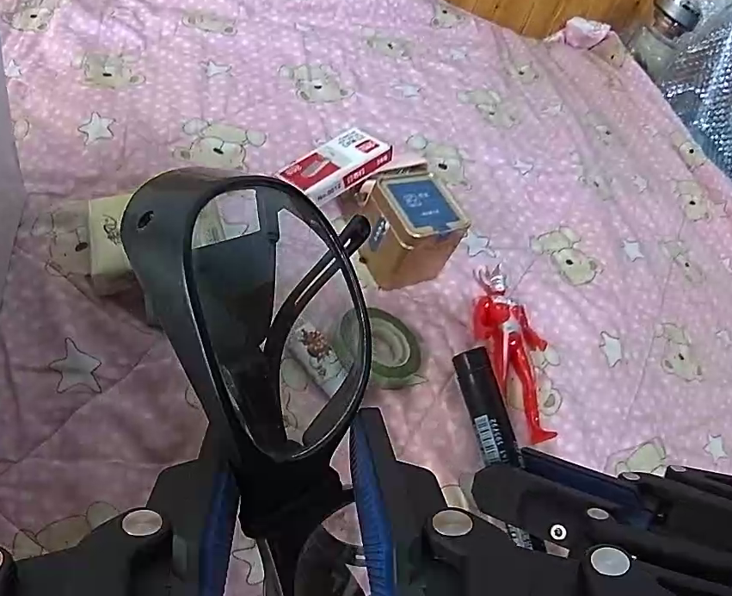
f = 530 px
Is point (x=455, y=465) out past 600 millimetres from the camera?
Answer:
no
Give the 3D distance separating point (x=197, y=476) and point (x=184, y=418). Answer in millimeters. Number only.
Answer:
157
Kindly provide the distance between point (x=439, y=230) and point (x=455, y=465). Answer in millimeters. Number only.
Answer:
129
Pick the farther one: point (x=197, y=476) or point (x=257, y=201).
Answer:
point (x=257, y=201)
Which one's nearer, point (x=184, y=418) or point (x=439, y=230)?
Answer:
point (x=184, y=418)
